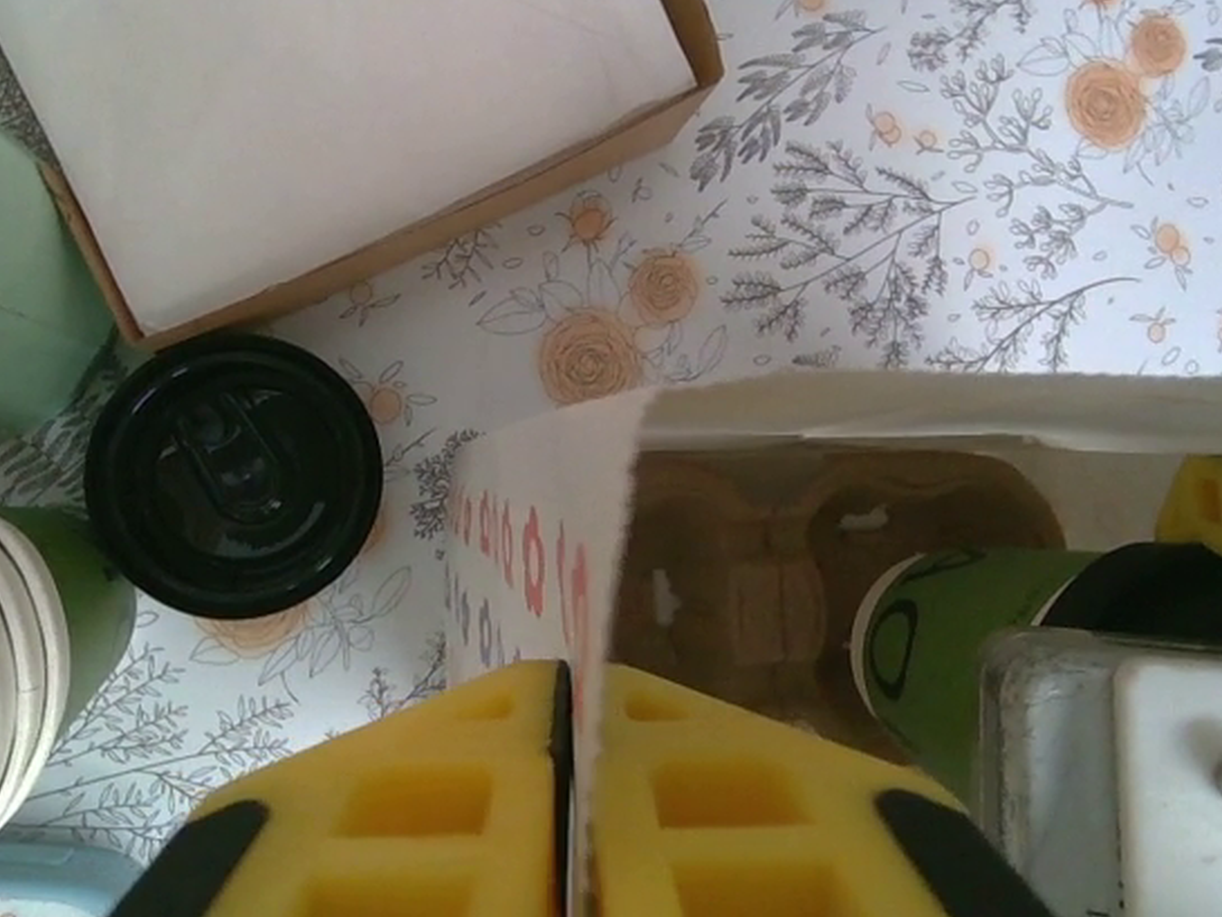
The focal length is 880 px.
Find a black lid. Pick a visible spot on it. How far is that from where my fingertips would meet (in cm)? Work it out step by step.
Where the fingertips would meet: at (571, 702), depth ~ 9.4 cm
Black lid: at (236, 458), depth ~ 29.1 cm
Ahead = object depth - fingertip depth = 29.1 - 9.4 = 19.7 cm
Right of the fingertips ~ -10.8 cm
Down from the fingertips ~ -0.9 cm
Straight-line distance = sqrt(ahead**2 + right**2 + down**2) = sqrt(19.7**2 + (-10.8)**2 + (-0.9)**2) = 22.5 cm
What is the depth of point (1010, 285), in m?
0.367
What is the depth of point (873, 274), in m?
0.357
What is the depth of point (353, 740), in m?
0.073
